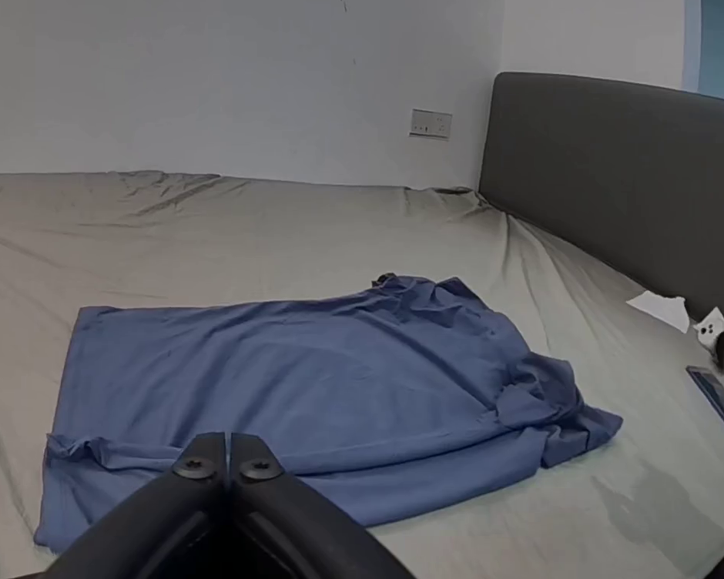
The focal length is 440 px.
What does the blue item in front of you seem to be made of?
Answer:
It seems to be made of soft, thin fabric.
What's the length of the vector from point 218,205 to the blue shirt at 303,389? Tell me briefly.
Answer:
approx 74.4 cm
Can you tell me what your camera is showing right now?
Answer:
My gripper is in front of a rumpled blue garment laid out on a bed with a pale sheet, with a dark headboard to the right and a white wall behind.
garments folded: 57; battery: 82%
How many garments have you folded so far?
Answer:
I have folded 57 garments so far.
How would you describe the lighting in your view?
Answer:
Rather dim and muted
